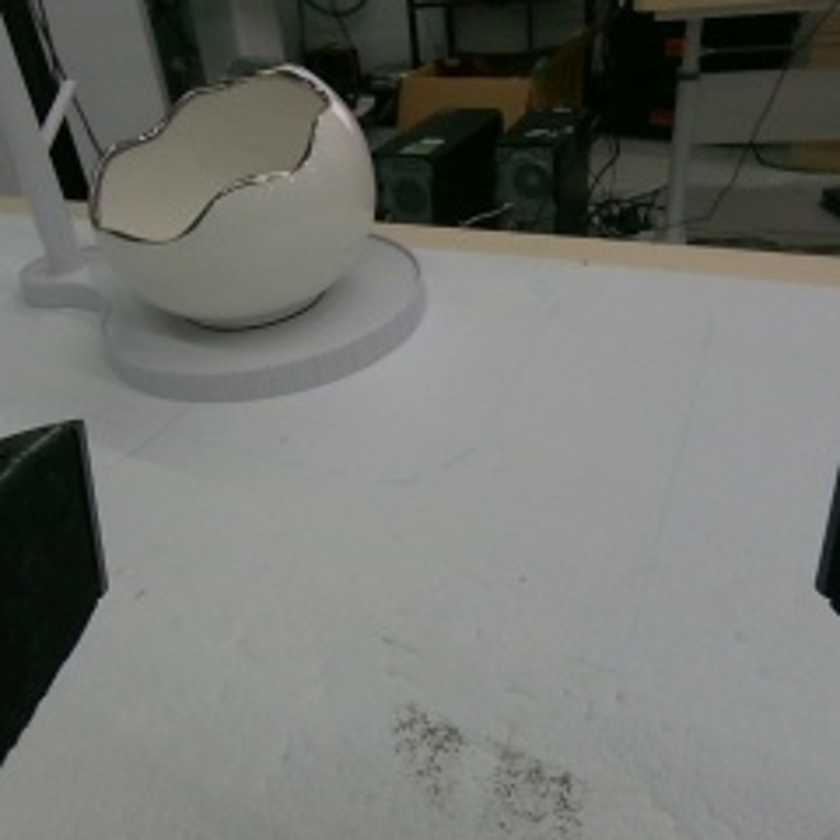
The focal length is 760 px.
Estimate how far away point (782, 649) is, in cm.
20.4
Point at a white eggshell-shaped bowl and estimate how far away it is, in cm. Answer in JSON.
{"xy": [232, 201], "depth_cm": 30.1}
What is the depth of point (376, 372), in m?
0.345
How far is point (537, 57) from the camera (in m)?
2.682
